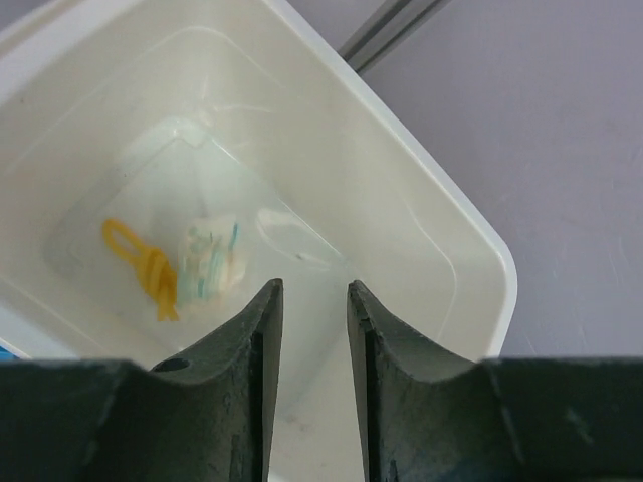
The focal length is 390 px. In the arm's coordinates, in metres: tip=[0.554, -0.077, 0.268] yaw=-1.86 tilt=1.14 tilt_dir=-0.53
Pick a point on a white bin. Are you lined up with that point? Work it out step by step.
White bin: pixel (443, 241)
Spot straight below the gripper: (193, 308)
Error right in the picture ≈ 0.174 m
Error up in the picture ≈ 0.052 m
Picture right, in the arm's axes = (cos(yaw), sin(yaw)) = (cos(-1.86), sin(-1.86)) = (-0.285, -0.958)
Picture up, in the arm's axes = (-sin(yaw), cos(yaw)) = (0.958, -0.285)
Move = error right * picture right + error up * picture up = 0.174 * (-0.285, -0.958) + 0.052 * (0.958, -0.285) = (0.000, -0.182) m
Target = tip + move = (0.554, -0.077) + (0.000, -0.182) = (0.554, -0.259) m
Distance to move = sqrt(0.000^2 + (-0.182)^2) = 0.182 m
Lined up (within 0.02 m)? 0.182 >= 0.02, so no
